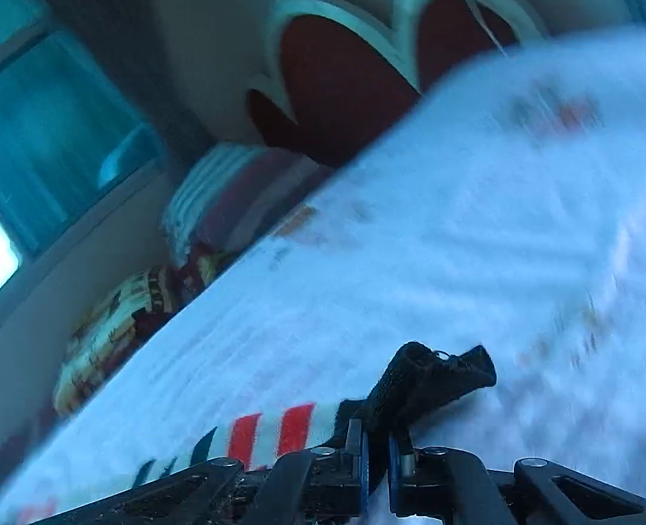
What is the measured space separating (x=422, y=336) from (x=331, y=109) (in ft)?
4.210

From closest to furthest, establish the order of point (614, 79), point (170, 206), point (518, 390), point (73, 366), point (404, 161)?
point (518, 390), point (614, 79), point (404, 161), point (73, 366), point (170, 206)

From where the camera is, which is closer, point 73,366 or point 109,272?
point 73,366

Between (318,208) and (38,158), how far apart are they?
185.2 centimetres

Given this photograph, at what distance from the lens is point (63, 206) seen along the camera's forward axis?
1.819m

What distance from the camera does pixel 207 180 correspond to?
4.625ft

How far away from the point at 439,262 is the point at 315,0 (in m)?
1.086

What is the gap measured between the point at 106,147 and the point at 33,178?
382 mm

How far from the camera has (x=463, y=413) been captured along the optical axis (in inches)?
7.39

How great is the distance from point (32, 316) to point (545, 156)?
6.407 feet

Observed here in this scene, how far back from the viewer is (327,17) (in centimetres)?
110.4

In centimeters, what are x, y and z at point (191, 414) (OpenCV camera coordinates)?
(-10.2, 11.1, 31.3)

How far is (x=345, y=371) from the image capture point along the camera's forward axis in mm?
258

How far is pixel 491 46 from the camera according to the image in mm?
787

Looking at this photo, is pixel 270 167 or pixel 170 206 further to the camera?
pixel 170 206

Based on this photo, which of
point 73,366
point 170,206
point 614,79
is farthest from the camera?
point 170,206

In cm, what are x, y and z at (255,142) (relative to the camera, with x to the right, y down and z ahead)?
(-31.1, -54.4, 194.4)

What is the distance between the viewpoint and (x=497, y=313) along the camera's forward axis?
0.227m

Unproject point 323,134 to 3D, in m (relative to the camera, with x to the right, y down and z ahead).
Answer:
(-0.007, -0.455, 1.534)

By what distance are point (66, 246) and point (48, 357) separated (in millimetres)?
477

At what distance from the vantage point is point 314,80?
53.61 inches

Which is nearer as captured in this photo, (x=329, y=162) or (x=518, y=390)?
(x=518, y=390)

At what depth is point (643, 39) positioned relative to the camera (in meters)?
0.345
